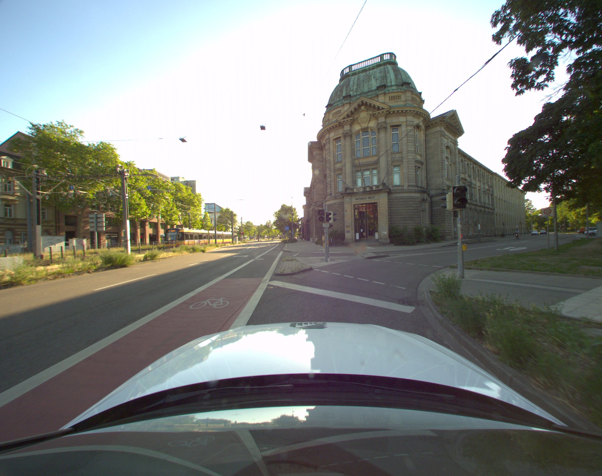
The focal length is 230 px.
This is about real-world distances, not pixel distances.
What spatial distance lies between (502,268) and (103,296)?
43.1ft

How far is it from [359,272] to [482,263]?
5.90 m

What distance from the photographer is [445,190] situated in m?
32.1

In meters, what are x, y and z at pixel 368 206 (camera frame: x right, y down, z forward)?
(10.15, -4.86, 36.47)

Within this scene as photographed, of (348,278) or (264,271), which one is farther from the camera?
(264,271)

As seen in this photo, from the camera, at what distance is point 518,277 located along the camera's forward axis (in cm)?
721

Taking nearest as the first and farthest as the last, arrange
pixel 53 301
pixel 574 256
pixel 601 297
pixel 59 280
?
pixel 601 297 < pixel 53 301 < pixel 59 280 < pixel 574 256

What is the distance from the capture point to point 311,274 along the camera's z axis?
352 inches

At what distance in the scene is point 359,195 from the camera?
29.4 m

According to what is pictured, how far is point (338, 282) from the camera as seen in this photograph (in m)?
7.52

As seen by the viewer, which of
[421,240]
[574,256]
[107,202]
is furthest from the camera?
[107,202]

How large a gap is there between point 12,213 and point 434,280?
5968cm

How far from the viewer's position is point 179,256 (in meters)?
18.1

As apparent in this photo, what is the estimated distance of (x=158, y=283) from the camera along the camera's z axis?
25.5ft

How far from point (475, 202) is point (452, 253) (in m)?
38.3

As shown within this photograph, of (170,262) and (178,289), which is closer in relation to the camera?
(178,289)

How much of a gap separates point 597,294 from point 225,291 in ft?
29.2

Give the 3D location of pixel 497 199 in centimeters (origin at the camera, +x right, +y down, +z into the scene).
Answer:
(4715, -898, 5535)

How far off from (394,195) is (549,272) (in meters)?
22.9

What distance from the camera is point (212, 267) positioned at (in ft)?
39.3

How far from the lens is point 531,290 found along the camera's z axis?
5.57 metres

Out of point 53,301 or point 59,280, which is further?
point 59,280

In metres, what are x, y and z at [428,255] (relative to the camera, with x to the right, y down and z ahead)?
(8.27, 1.26, 15.11)
